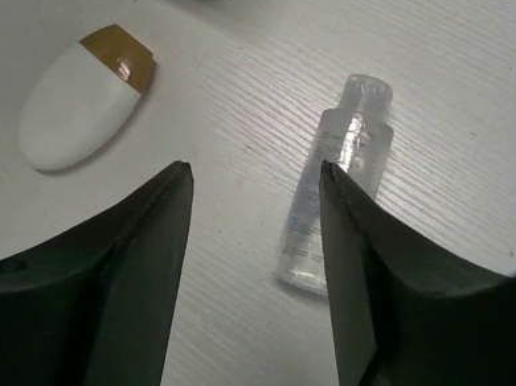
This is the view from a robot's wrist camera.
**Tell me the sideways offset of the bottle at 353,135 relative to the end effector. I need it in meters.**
From here, 0.046 meters to the right.

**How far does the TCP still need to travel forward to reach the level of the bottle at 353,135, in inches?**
3.2 inches ahead.

